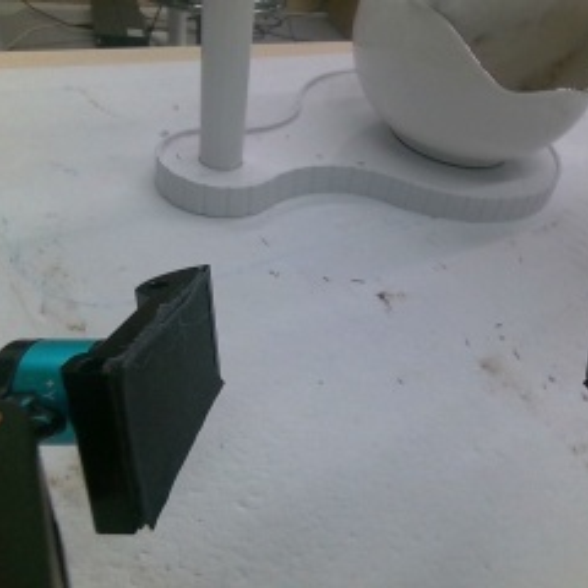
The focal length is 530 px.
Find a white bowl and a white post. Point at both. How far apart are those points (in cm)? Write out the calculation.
White bowl: at (471, 123), depth ≈ 26.0 cm
White post: at (226, 126), depth ≈ 23.8 cm
Gap across the image ≈ 11.5 cm
Depth gap = 26.0 − 23.8 = 2.2 cm
Total distance = √(gap across the image² + depth gap²) = √(11.5² + 2.2²) = 11.7 cm
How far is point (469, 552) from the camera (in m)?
0.151
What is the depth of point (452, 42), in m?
0.233
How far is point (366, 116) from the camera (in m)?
0.327
